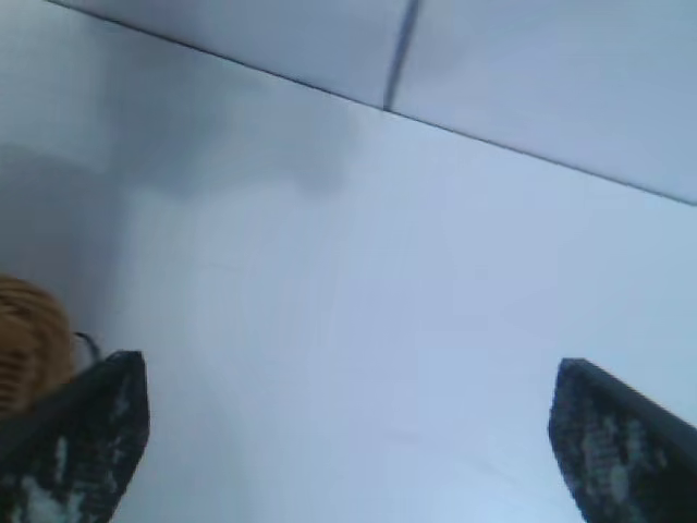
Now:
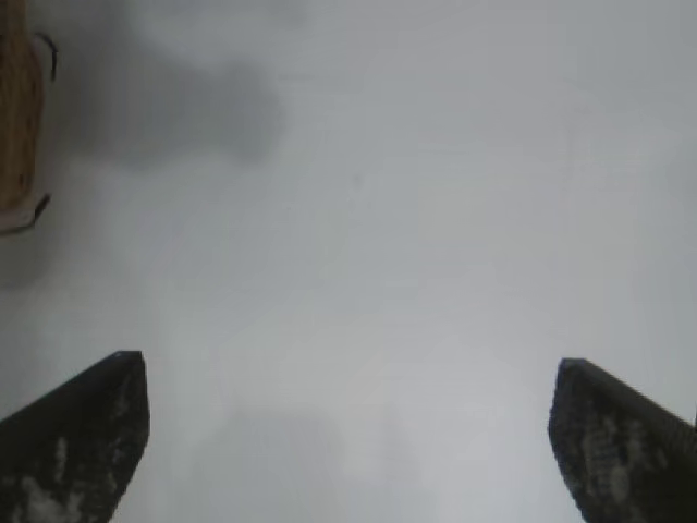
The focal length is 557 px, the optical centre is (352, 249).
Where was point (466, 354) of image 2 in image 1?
out of view
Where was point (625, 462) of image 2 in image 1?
on the gripper
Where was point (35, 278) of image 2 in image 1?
out of view
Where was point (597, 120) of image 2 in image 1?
out of view
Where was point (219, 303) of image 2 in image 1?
out of view
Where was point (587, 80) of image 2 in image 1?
out of view
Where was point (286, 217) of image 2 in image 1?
out of view
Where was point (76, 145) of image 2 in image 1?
out of view
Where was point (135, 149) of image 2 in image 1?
out of view
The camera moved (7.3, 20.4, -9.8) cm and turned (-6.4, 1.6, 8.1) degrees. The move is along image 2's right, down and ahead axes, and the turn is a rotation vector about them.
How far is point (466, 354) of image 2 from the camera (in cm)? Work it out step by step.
Match in image 1: out of view, so can't triangulate
Estimated depth ≈ 38.4 cm
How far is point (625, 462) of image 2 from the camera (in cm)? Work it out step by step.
Match in image 1: it moves with the camera, so can't triangulate
Estimated depth ≈ 9.5 cm
